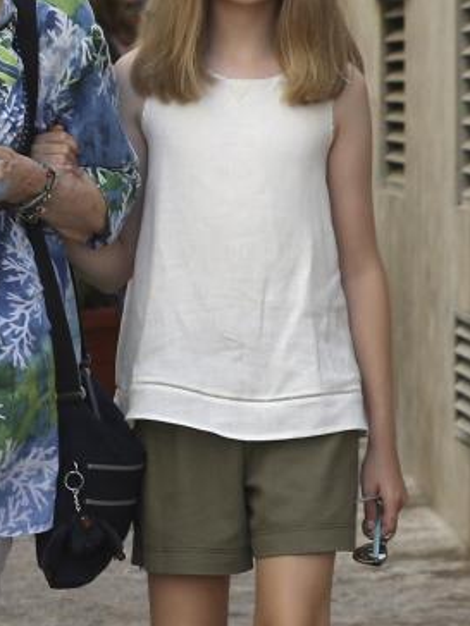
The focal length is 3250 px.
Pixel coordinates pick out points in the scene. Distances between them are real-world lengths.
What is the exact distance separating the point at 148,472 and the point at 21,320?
16.1 inches

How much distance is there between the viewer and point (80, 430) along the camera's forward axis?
4844 millimetres

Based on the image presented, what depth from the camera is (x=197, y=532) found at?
16.4 ft

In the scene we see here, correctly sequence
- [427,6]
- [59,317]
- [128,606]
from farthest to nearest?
1. [427,6]
2. [128,606]
3. [59,317]

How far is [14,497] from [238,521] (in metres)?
0.39

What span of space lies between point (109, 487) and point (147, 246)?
0.42 m

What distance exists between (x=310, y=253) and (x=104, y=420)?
421mm

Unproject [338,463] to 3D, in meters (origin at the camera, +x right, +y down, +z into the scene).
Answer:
(0.16, 0.23, 4.99)

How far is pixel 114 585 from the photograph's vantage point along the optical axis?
9.05 metres

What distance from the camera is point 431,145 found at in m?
10.3

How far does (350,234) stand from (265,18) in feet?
1.19

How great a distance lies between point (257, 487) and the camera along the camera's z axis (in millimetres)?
4998

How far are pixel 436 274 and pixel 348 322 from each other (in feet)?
16.9

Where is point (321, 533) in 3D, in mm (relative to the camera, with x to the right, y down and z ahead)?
(131, 337, 4945)

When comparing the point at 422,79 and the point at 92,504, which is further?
the point at 422,79

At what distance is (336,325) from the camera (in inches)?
198

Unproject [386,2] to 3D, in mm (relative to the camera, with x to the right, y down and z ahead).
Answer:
(534, -1097, 11513)

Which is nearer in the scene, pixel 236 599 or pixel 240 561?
pixel 240 561

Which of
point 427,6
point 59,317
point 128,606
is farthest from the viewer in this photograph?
point 427,6

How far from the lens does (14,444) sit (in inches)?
188

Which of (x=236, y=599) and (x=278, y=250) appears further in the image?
(x=236, y=599)

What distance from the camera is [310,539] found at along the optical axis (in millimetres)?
4944

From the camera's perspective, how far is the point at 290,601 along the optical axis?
16.2 ft
